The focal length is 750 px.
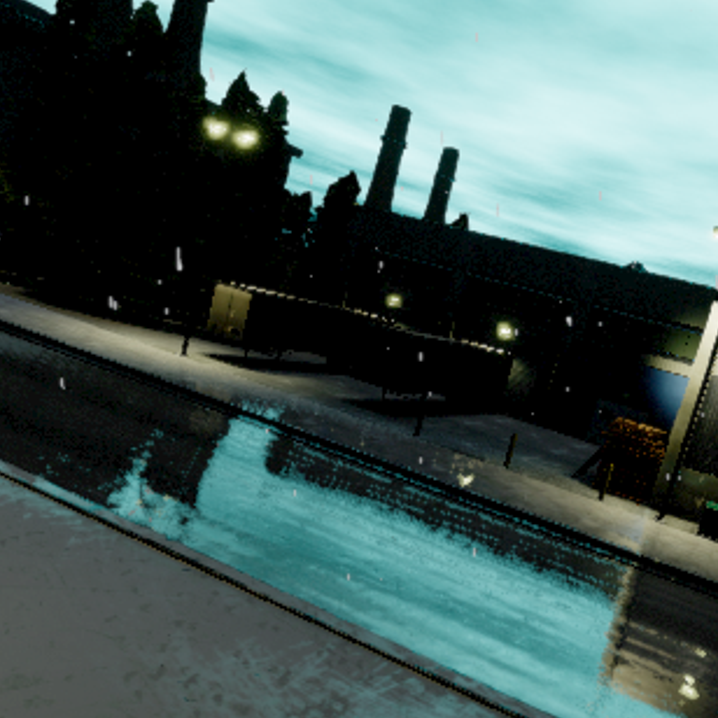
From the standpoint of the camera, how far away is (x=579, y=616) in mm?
13745

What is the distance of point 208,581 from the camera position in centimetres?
159

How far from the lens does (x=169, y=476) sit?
16927 mm

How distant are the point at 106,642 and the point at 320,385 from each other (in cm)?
3538

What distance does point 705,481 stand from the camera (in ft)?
82.9

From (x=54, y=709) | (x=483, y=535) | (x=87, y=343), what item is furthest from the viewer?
(x=87, y=343)

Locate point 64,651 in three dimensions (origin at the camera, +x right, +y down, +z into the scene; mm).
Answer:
(-456, 470, 1218)

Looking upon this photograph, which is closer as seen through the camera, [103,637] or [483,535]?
[103,637]

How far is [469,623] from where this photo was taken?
40.4 feet

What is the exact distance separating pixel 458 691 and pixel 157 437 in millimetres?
19547

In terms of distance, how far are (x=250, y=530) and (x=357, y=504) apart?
158 inches

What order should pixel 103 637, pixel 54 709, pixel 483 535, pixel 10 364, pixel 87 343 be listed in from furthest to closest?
pixel 87 343 > pixel 10 364 > pixel 483 535 > pixel 103 637 > pixel 54 709

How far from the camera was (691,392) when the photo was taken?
83.9ft

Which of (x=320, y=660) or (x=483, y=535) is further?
(x=483, y=535)

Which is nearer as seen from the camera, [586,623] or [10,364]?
[586,623]

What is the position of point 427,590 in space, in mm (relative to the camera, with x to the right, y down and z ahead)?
(1320, 4358, 13427)

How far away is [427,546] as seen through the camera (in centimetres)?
1603

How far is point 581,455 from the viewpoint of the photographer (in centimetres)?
3536

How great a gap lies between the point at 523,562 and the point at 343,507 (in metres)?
4.42

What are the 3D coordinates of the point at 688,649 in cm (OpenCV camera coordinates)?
(643, 568, 1324)

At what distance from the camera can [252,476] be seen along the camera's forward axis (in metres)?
18.4

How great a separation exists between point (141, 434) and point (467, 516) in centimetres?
863

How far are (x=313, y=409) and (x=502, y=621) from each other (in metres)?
16.6
